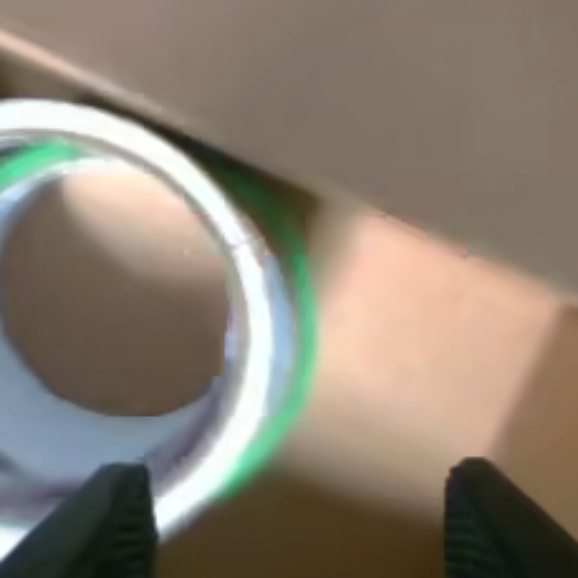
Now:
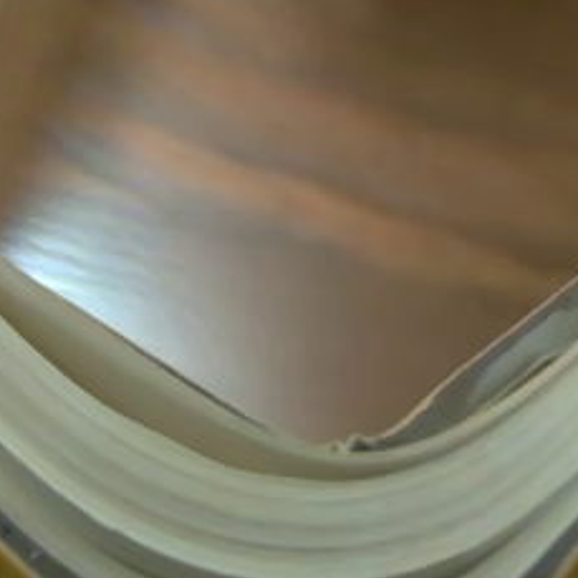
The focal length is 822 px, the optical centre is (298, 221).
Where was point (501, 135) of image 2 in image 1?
out of view
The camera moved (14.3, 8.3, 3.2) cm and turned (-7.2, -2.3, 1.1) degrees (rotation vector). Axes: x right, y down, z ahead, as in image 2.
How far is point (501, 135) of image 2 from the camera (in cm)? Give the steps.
Match in image 1: out of view, so can't triangulate
Depth by eye ≈ 23.8 cm
